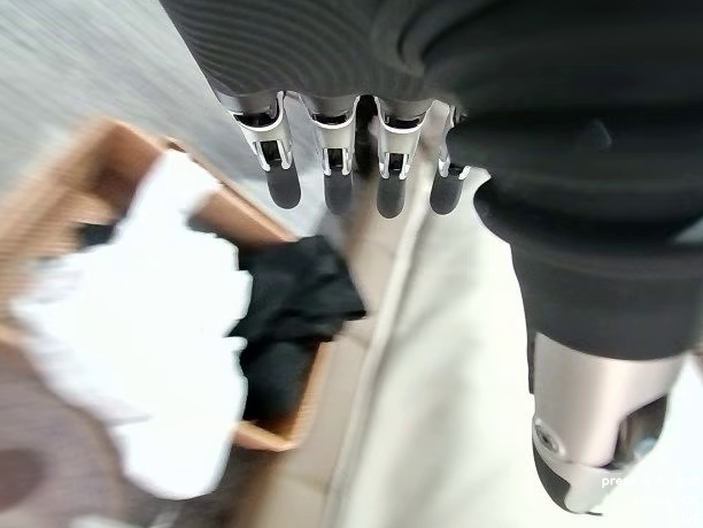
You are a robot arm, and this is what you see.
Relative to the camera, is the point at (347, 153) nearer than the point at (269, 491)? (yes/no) Yes.
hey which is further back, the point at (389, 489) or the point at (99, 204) The point at (99, 204).
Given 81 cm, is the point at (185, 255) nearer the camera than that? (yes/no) Yes.
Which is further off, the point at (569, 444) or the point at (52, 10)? The point at (52, 10).
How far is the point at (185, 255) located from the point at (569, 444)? 44.4 cm.
